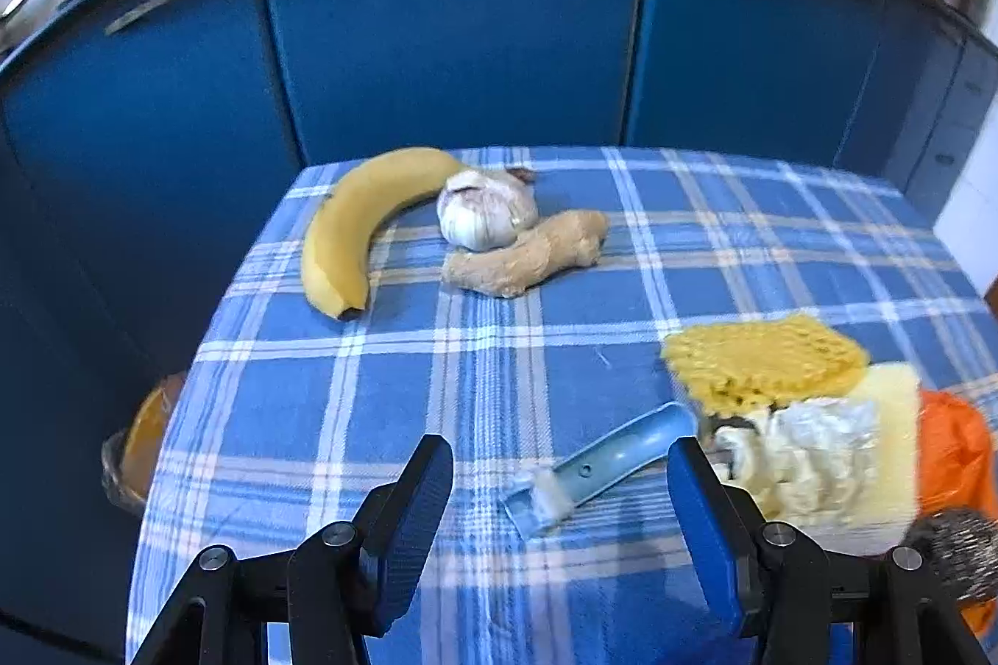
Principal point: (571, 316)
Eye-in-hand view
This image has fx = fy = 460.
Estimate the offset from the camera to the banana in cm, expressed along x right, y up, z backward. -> (-11.4, 5.3, -22.3)
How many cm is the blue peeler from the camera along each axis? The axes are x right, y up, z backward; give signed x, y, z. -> (1.5, -5.5, -16.6)
